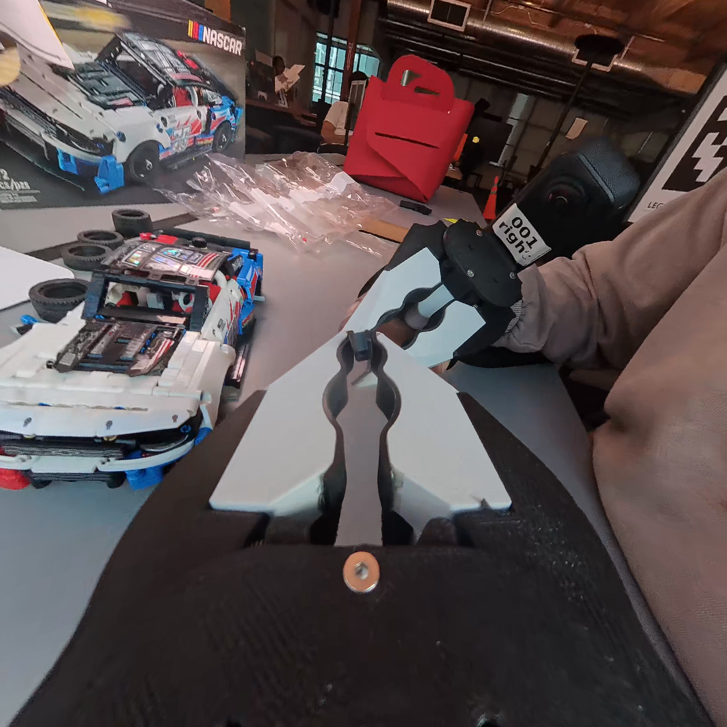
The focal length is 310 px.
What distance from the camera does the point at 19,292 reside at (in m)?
0.267

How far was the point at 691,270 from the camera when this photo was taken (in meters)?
0.278

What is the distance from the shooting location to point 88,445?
14.8 centimetres

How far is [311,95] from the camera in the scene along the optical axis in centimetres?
476.0

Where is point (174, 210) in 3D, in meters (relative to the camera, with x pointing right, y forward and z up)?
(-0.319, 0.514, 0.257)

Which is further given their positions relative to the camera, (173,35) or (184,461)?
(173,35)

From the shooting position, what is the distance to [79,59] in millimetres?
370

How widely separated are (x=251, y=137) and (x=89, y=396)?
0.990 m

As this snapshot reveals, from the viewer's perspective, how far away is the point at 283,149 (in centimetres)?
132.4

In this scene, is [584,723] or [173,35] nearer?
[584,723]

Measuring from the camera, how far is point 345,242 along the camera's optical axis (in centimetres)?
58.5

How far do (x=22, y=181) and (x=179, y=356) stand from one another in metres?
0.429

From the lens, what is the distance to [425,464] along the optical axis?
73 millimetres

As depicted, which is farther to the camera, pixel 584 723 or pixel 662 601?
pixel 662 601

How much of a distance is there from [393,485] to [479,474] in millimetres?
20

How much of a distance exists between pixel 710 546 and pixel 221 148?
785mm

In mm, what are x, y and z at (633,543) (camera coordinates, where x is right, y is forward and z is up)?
(185, 209, -123)
